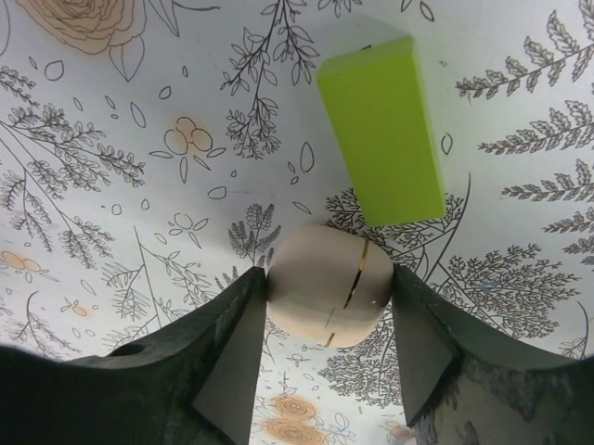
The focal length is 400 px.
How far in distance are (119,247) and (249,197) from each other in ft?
0.249

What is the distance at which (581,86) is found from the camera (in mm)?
96

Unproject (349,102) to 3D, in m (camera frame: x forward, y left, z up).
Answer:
(0.102, -0.014, 0.031)

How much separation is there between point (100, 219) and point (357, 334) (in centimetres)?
11.7

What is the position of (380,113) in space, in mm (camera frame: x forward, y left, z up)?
(101, -22, 28)

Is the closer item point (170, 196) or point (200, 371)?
point (200, 371)

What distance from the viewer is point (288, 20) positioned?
105 millimetres

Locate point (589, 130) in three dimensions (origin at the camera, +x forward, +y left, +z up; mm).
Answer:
(102, -79, 25)

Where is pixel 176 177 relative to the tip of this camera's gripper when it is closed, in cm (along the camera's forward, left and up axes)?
(0.2, 5.6, 3.6)

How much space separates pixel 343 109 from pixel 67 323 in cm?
22.5

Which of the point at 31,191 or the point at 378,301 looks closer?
the point at 378,301

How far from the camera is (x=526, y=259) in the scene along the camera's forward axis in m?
0.134

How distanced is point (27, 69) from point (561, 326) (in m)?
0.213

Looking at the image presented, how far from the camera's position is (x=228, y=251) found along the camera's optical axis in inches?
6.71

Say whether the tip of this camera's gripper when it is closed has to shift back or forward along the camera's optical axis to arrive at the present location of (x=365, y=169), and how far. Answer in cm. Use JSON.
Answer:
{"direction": "back", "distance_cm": 3.6}

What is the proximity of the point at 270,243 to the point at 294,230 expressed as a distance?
0.61 inches

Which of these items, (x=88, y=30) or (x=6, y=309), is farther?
(x=6, y=309)

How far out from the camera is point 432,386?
0.272 feet

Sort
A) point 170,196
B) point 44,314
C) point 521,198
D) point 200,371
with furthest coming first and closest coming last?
point 44,314, point 170,196, point 521,198, point 200,371

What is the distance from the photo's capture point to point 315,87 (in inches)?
4.51

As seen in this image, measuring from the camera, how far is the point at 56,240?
195 millimetres

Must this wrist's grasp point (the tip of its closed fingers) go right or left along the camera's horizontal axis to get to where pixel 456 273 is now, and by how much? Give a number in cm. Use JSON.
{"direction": "right", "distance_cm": 4.8}

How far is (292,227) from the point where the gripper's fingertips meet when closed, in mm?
23

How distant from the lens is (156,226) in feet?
0.561

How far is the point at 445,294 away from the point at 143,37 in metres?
0.137

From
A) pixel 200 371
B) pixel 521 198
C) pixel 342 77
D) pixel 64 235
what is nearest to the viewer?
pixel 200 371

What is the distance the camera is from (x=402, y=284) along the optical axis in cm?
12.2
